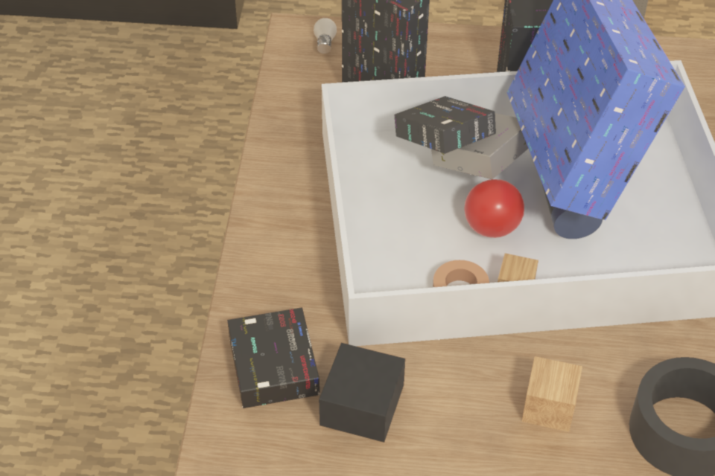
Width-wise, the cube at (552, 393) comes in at 4 cm.
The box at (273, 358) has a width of 7 cm.
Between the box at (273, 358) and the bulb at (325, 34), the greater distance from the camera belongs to the bulb.
